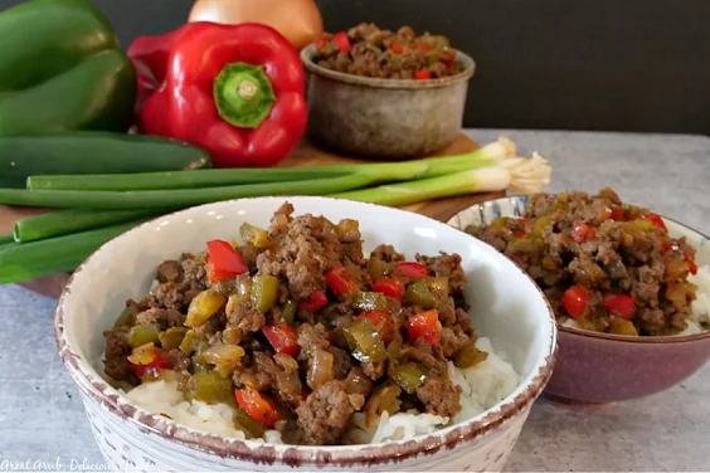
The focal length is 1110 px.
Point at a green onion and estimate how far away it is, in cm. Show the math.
Location: (277, 175)
Opposite edges: (28, 186), (511, 152)
Size in the image = √((511 − 28)² + (186 − 152)²) = 484 px
True size ≈ 20.9 cm
Depth = focal length × true size ÷ size in the image = 1110 × 20.9 ÷ 484 = 47.9 cm
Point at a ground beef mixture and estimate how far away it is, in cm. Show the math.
Location: (301, 328)
Opposite edges: (108, 332), (475, 332)
Size in the image = 475 − 108 = 367 px
True size ≈ 11.8 cm
Depth = focal length × true size ÷ size in the image = 1110 × 11.8 ÷ 367 = 35.7 cm
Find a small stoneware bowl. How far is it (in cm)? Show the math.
Location: (384, 111)
Opposite edges: (309, 108), (462, 113)
Size in the image = √((462 − 309)² + (113 − 108)²) = 153 px
True size ≈ 7.8 cm
Depth = focal length × true size ÷ size in the image = 1110 × 7.8 ÷ 153 = 56.6 cm
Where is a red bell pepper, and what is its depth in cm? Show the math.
Location: (223, 91)
Opposite edges: (129, 55), (306, 118)
Size in the image = √((306 − 129)² + (118 − 55)²) = 188 px
True size ≈ 9.4 cm
Depth = focal length × true size ÷ size in the image = 1110 × 9.4 ÷ 188 = 55.5 cm
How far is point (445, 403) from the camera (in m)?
0.340
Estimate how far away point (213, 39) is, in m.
0.549
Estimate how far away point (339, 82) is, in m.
0.552
